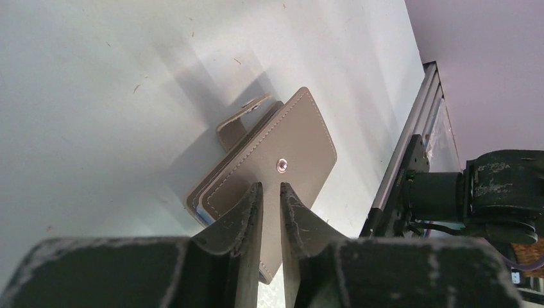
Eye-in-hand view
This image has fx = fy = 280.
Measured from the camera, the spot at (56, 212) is eleven centimetres away.
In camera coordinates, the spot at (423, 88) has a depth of forty-eight centimetres.
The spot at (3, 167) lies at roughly ten centimetres from the camera.
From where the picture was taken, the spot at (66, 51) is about eleven centimetres away.
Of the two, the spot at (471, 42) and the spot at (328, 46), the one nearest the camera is the spot at (328, 46).
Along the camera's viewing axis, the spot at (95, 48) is twelve centimetres out.
